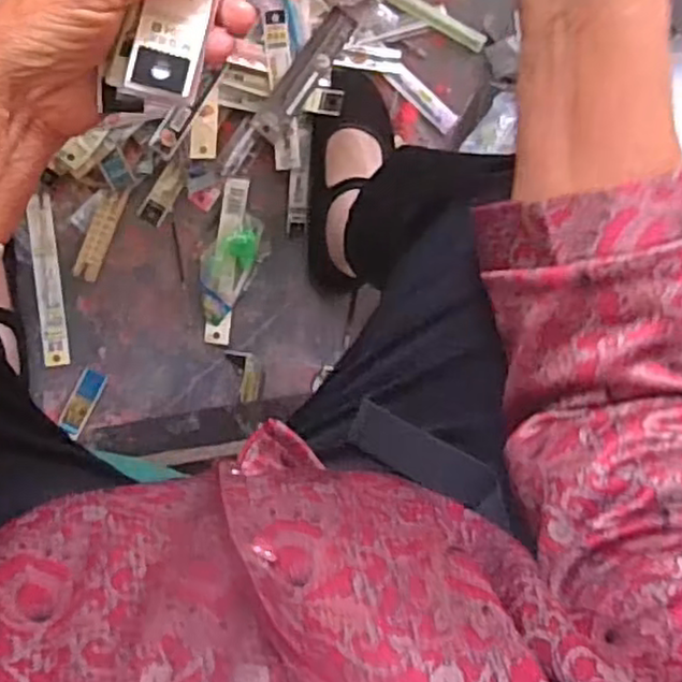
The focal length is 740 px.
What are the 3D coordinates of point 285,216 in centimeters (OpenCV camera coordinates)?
(-6.7, -14.1, 79.2)

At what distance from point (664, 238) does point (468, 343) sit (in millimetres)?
129

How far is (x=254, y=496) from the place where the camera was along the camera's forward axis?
0.32 m

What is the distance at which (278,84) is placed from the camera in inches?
28.81

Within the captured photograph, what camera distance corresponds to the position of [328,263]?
75.0 cm

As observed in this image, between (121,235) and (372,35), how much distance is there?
348 millimetres

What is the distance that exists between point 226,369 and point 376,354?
0.37 meters

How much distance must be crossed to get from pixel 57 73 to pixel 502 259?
0.21m

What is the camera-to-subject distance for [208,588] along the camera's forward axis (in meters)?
0.25

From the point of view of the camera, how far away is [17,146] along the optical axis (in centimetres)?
27.4

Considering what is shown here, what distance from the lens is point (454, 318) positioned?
1.402ft

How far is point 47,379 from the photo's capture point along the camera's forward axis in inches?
29.26

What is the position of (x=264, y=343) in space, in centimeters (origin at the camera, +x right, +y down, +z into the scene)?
(-9.2, -0.5, 81.6)

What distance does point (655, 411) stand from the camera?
32.6 centimetres

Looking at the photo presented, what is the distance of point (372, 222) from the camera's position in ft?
2.21

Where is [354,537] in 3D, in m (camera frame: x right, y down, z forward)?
(0.001, 0.069, 0.290)
